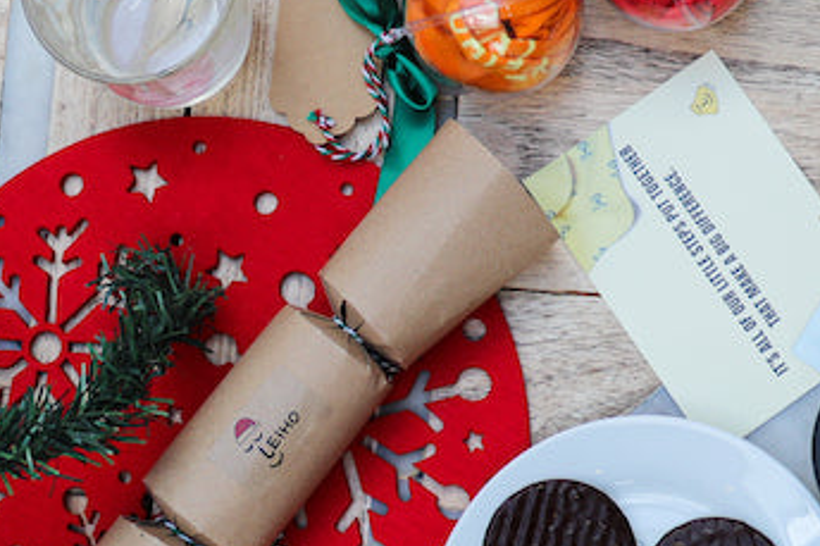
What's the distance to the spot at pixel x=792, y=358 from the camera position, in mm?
~1008 mm

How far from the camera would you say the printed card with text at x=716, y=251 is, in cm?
~101.5 cm

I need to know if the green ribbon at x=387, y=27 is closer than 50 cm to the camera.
no

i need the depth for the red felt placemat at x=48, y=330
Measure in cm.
~105.2 cm

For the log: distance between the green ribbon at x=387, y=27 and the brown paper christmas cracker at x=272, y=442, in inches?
~8.1 in

